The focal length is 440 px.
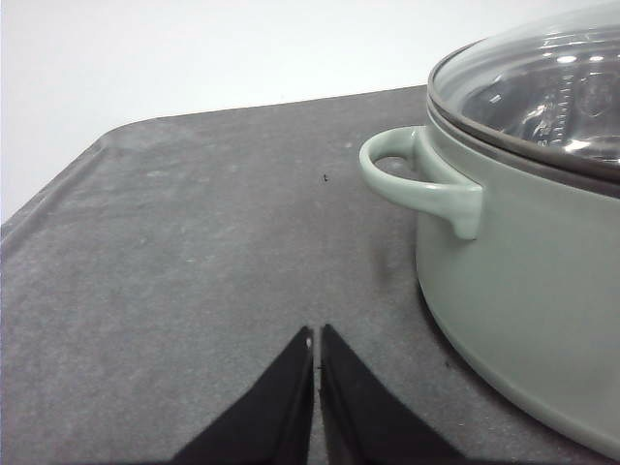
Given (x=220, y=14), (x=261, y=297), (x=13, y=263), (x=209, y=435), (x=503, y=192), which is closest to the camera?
(x=209, y=435)

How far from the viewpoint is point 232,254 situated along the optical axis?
14.92 inches

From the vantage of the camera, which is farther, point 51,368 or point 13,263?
point 13,263

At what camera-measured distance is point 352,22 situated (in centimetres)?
66.8

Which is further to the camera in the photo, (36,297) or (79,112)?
(79,112)

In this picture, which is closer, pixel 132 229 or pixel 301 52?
pixel 132 229

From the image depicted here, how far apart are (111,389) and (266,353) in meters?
0.096

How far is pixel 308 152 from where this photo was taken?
54.7 cm

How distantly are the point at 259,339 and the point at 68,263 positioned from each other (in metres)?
0.223

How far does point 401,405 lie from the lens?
0.086 m

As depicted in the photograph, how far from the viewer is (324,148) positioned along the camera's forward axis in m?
0.549

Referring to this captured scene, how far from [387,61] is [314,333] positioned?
0.541m

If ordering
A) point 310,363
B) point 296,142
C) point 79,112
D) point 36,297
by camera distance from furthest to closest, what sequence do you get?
point 79,112
point 296,142
point 36,297
point 310,363

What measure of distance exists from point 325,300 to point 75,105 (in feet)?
2.154

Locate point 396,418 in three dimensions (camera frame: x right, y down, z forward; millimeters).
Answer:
(13, 34, 80)

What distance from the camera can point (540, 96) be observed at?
29.0cm

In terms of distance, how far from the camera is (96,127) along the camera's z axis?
76.4 cm

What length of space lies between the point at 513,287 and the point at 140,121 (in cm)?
73.7

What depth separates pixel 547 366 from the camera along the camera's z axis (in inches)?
6.87

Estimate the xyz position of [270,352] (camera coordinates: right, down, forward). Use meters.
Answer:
(-0.033, 0.077, 0.280)

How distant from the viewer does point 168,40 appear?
68.8 cm

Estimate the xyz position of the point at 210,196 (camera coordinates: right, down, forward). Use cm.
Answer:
(-12.2, -3.9, 48.0)

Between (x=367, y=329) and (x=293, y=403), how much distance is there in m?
0.205
